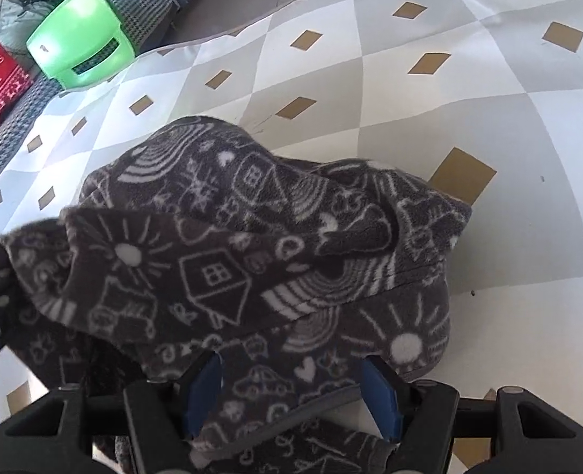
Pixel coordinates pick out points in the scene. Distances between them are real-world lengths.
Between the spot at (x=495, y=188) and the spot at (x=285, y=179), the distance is 166 mm.
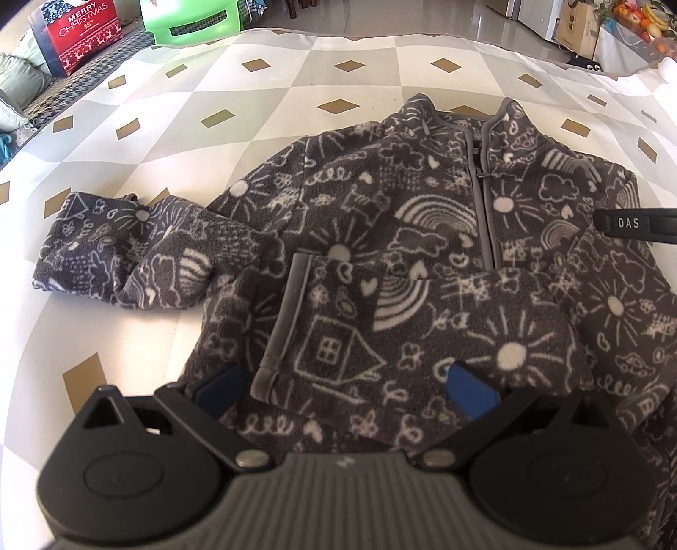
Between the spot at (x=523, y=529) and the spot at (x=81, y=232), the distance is 354 mm.
